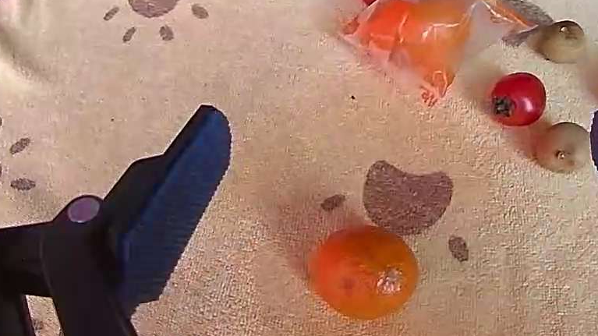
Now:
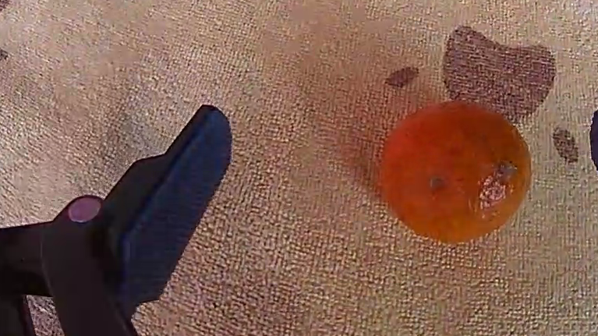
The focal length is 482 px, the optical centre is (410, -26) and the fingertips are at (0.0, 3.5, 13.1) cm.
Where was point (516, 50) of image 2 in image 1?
[421, 177]
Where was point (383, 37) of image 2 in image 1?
[318, 171]
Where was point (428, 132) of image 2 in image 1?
[342, 244]
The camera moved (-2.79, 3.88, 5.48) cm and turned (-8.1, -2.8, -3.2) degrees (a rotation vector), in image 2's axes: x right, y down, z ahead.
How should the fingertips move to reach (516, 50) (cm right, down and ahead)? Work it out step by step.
Same point in image 1: (421, 177)
Lens distortion: noticeable, but triangulation still works here
Corrected for the turn = (421, 177) rotated by (8.1, 2.8, 3.2) degrees = (435, 102)
Parallax in x = 435 - 516 = -81 px
Pixels from centre = 435 - 410 = 25 px
Depth = (focal length * move right - pixels from centre * move ahead) / parallax = (482 * (-2.79) - 25 * 5.48) / (-81) = (-1344.78 - 137) / (-81) = -1481.78 / (-81) = 18.3 cm
Right of the camera = (x - centre x) * depth / focal length = (516 - 410) * 18.3 / 482 = 4.0 cm
Down from the camera = (y - centre y) * depth / focal length = (50 - (-26)) * 18.3 / 482 = 2.9 cm
Offset = (right, down, depth) - fingertips = (4.0, 2.9, 18.3) - (0.0, 3.5, 13.1) = (4.0, -0.6, 5.2) cm
Between the fingers? no
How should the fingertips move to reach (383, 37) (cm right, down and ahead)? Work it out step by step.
Same point in image 1: (318, 171)
Lens distortion: too large to triangulate
Depth by eye ≈ 17.2 cm
Right of the camera = (x - centre x) * depth / focal length = (383 - 410) * 17.2 / 482 = -1.0 cm
Down from the camera = (y - centre y) * depth / focal length = (37 - (-26)) * 17.2 / 482 = 2.2 cm
Offset = (right, down, depth) - fingertips = (-1.0, 2.2, 17.2) - (0.0, 3.5, 13.1) = (-1.0, -1.3, 4.1) cm
Between the fingers? no
